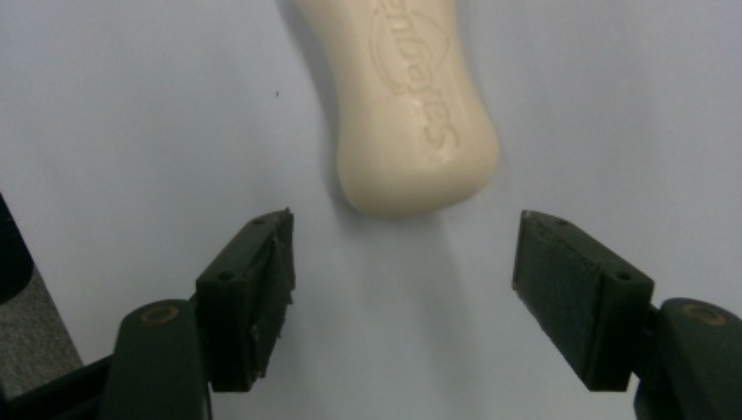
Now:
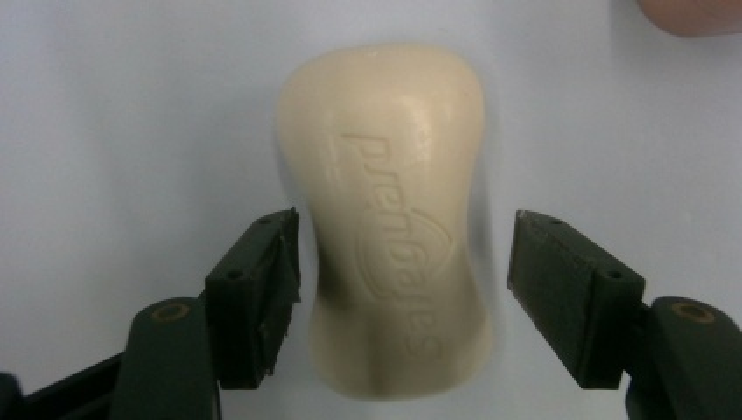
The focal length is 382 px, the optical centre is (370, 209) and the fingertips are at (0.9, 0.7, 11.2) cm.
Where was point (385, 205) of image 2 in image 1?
[389, 10]
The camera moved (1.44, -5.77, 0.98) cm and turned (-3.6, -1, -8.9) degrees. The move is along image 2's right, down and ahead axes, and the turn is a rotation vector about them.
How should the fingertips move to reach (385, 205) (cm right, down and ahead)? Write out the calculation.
Same point in image 1: (389, 10)
Lens distortion: small
Corrected for the turn = (389, 10) rotated by (3.6, 1, 8.9) degrees = (430, -16)
Shift in y = -16 − 205 = -221 px
Pixels from centre = -16 − 209 = -225 px
Depth = (focal length × move down − pixels from centre × move ahead) / shift = (382 × (-5.77) − (-225) × 0.98) / (-221) = (-2204.14 − (-220.5)) / (-221) = -1983.64 / (-221) = 9.0 cm
Right of the camera = (x − centre x) × depth / focal length = (385 − 370) × 9.0 / 382 = 0.4 cm
Down from the camera = (y − centre y) × depth / focal length = (205 − 209) × 9.0 / 382 = -0.1 cm
Offset = (right, down, depth) − fingertips = (0.4, -0.1, 9.0) − (0.9, 0.7, 11.2) = (-0.5, -0.8, -2.2) cm
Would the fingertips close on that exact spot? maybe
